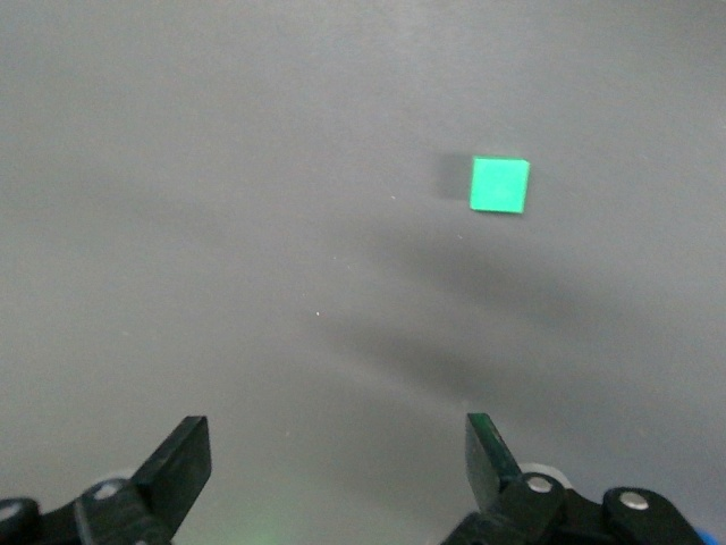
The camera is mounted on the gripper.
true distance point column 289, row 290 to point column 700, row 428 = 374 mm
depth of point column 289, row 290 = 394 mm
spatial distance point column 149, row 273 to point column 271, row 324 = 126 mm
